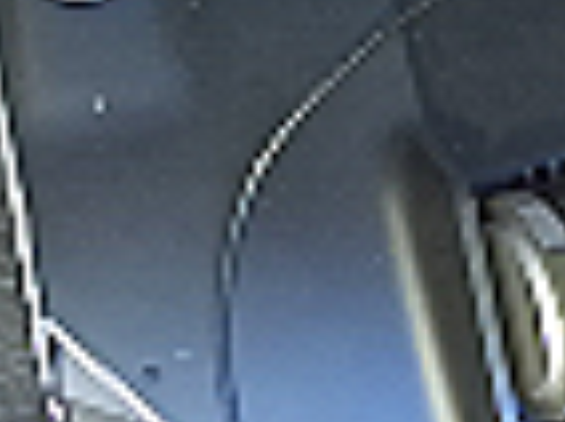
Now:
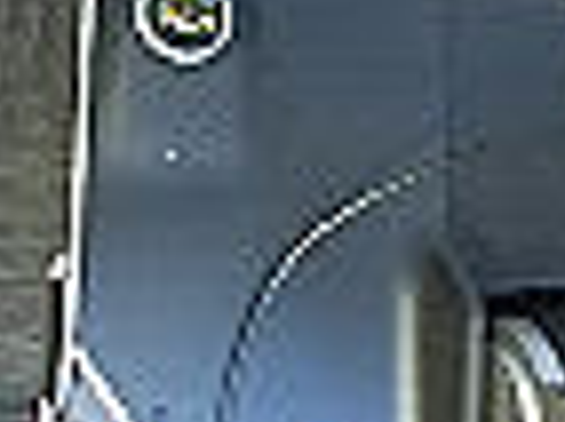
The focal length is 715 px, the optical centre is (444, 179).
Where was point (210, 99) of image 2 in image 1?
[125, 32]
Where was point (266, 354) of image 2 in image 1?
[252, 290]
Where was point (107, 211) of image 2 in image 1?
[43, 173]
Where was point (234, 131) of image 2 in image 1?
[161, 62]
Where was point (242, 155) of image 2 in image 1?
[176, 85]
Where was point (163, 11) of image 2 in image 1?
out of view
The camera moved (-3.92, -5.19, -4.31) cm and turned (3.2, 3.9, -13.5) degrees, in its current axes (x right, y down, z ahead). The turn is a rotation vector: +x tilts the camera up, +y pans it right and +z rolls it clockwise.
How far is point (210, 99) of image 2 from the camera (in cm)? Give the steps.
In image 1: (125, 32)
Lens distortion: small
Without the rotation = (125, 32) rotated by (-3.2, -3.9, 13.5) degrees = (110, -8)
Shift in y = -8 - 99 = -107 px
Pixels from centre = -8 - 179 = -187 px
Depth = (focal length × move down - pixels from centre × move ahead) / shift = (715 × (-5.19) - (-187) × (-4.31)) / (-107) = (-3710.85 - 805.97) / (-107) = -4516.82 / (-107) = 42.2 cm
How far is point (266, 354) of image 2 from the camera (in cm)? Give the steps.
In image 1: (252, 290)
Lens distortion: small
Without the rotation = (252, 290) rotated by (-3.2, -3.9, 13.5) degrees = (171, 278)
Shift in x = 171 - 266 = -95 px
Pixels from centre = 171 - 444 = -273 px
Depth = (focal length × move right - pixels from centre × move ahead) / shift = (715 × (-3.92) - (-273) × (-4.31)) / (-95) = (-2802.8 - 1176.63) / (-95) = -3979.43 / (-95) = 41.9 cm
